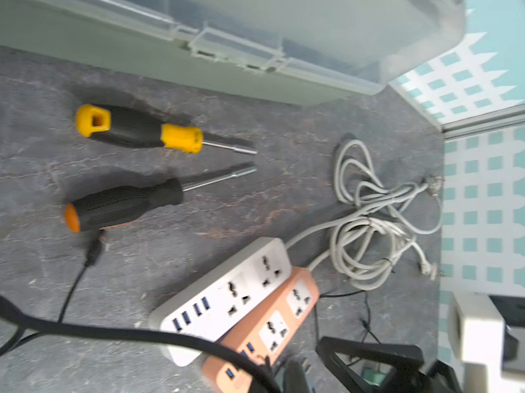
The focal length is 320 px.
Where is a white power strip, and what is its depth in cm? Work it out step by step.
Location: (201, 313)
Endpoints: (208, 273), (240, 319)
Size in the image = √((240 − 208)² + (319 − 273)²) = 56 px
Actual size ≈ 5.5 cm
Distance = focal length × actual size ÷ size in the image = 320 × 5.5 ÷ 56 = 31.4 cm
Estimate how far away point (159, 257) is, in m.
0.306
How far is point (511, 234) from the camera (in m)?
0.686
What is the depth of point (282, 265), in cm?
36.8
